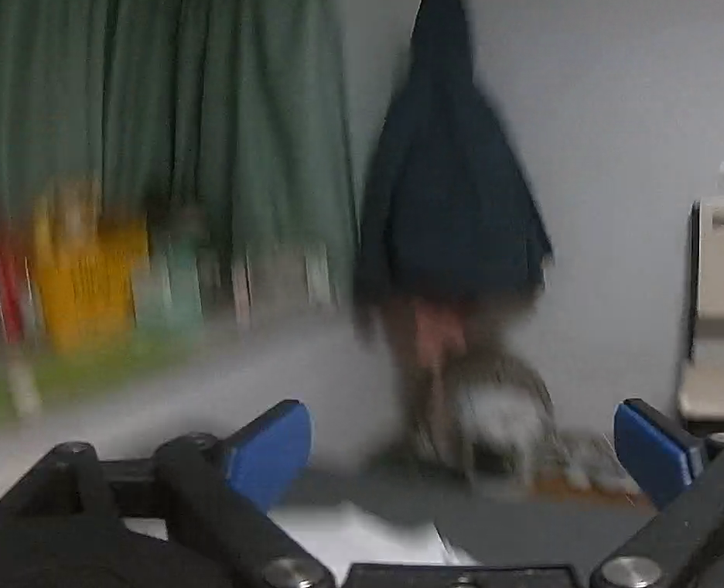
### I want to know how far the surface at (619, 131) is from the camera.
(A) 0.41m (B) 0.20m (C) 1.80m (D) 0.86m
(C)

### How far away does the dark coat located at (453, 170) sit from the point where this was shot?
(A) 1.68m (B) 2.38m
(A)

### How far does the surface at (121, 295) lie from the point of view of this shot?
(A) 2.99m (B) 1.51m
(B)

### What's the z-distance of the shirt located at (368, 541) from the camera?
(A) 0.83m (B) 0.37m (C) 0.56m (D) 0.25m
(A)

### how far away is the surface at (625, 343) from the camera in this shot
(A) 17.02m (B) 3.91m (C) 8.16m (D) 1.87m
(D)

